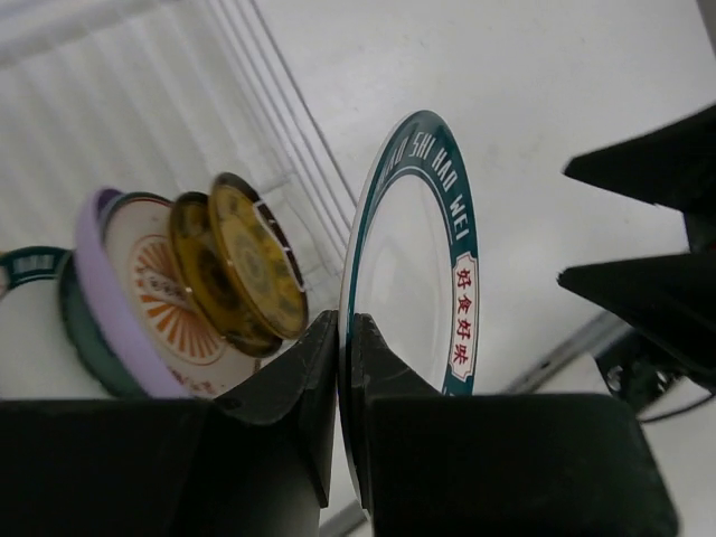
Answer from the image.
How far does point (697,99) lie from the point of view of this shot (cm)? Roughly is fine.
Roughly 57 centimeters from the viewpoint.

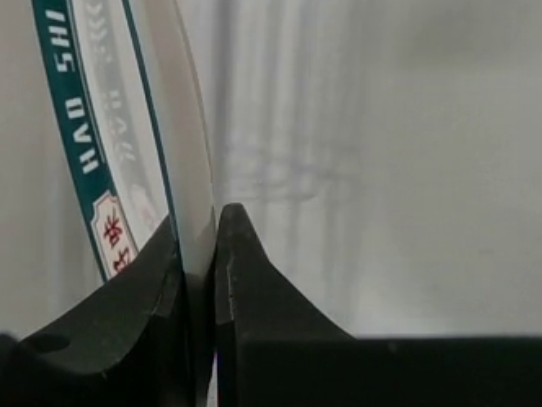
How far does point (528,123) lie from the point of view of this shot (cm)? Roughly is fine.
Roughly 30 centimeters from the viewpoint.

